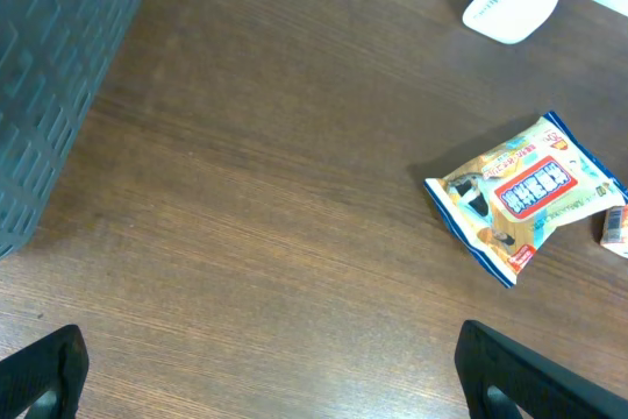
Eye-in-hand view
For the tool tip to get to the dark basket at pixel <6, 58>, move it 0.132 metres to the left, 0.058 metres up and 0.129 metres forward.
The packet at pixel <535, 185> is located 0.423 metres from the end effector's fingertips.
